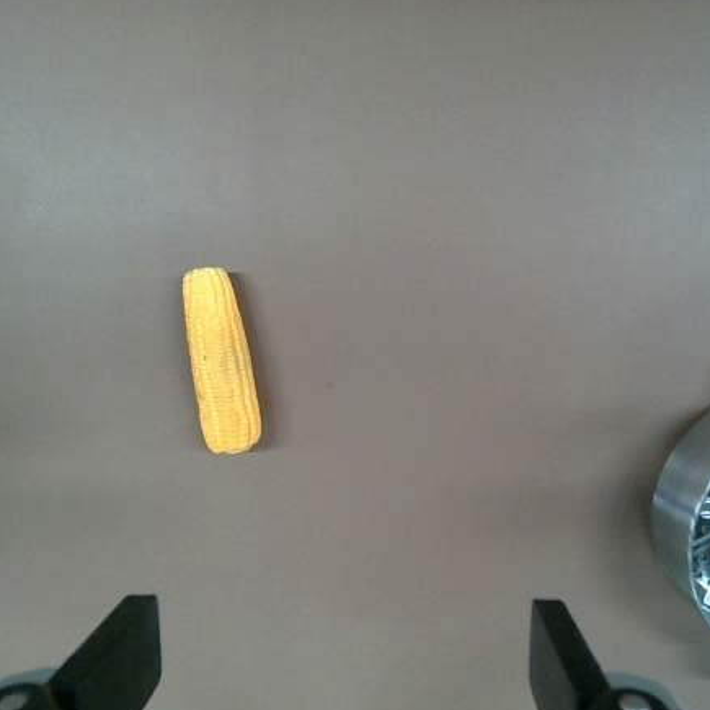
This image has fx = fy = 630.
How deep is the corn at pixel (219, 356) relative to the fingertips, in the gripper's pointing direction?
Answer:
35.5 centimetres ahead.
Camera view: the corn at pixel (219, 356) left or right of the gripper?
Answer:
Hmm, left.
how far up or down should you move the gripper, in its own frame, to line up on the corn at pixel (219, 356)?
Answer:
Move the gripper 4.2 centimetres up.
